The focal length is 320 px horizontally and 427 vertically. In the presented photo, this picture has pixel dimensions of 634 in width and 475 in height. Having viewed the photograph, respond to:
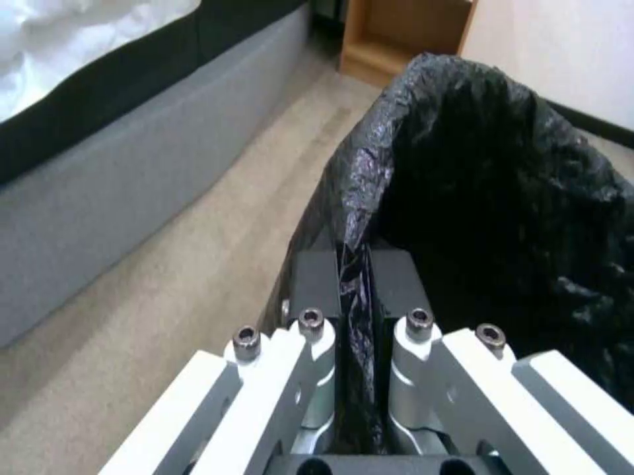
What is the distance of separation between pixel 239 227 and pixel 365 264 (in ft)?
1.885

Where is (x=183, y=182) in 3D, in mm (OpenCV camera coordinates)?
(-267, -86, 633)

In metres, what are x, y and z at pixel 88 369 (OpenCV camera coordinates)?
(-0.325, 0.135, 0.448)

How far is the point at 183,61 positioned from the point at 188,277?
283 millimetres

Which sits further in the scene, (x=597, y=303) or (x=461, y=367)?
(x=597, y=303)

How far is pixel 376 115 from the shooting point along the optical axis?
143mm

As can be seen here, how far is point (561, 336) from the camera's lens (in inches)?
8.18

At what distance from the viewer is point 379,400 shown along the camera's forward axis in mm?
101

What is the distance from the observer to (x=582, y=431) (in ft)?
0.207

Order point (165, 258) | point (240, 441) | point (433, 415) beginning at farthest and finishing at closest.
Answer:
point (165, 258)
point (433, 415)
point (240, 441)

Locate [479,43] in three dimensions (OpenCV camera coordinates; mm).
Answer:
(642, -595, 1294)

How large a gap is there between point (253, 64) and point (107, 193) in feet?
1.324

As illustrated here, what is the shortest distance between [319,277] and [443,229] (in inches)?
5.05

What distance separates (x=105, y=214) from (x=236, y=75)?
0.345 metres

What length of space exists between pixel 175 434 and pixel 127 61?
50.4cm

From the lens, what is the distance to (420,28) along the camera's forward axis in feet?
4.321

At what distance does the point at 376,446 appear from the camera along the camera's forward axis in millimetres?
101

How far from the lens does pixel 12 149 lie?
0.351 m

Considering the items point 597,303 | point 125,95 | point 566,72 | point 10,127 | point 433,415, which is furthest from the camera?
point 566,72

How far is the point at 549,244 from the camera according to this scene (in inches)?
7.97

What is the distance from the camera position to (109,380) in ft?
1.461

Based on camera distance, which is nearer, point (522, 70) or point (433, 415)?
point (433, 415)

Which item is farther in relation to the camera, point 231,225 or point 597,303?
point 231,225
